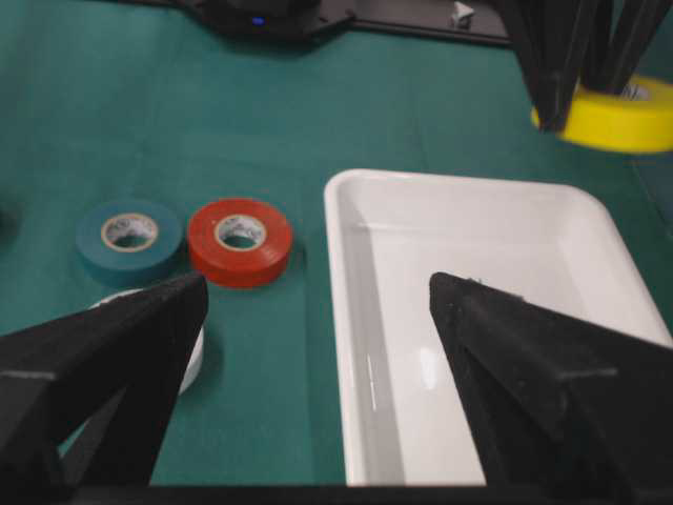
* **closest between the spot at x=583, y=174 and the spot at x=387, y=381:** The spot at x=387, y=381
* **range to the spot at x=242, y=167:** 54.7 centimetres
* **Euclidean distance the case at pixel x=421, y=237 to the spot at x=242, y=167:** 15.3 centimetres
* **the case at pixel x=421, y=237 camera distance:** 52.6 centimetres
